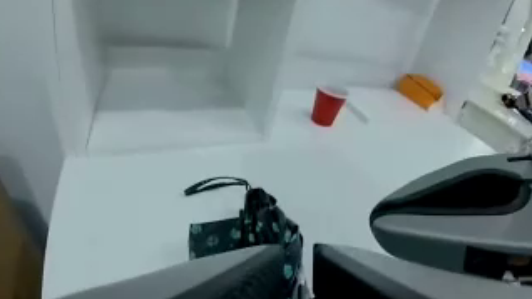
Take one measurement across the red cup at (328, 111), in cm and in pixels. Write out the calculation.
Real size ≈ 8.4 cm
Opposite edges: (325, 126), (333, 87)
Size in pixels = √((333 - 325)² + (126 - 87)²) = 40 px
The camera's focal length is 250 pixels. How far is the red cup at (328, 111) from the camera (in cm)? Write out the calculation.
Distance = focal length · real size / size in pixels = 250 · 8.4 / 40 = 52.5 cm
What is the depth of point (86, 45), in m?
0.293
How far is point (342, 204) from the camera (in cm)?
35.9
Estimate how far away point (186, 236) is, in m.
0.254
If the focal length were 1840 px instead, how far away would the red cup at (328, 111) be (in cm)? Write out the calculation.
Distance = focal length · real size / size in pixels = 1840 · 8.4 / 40 = 386.4 cm
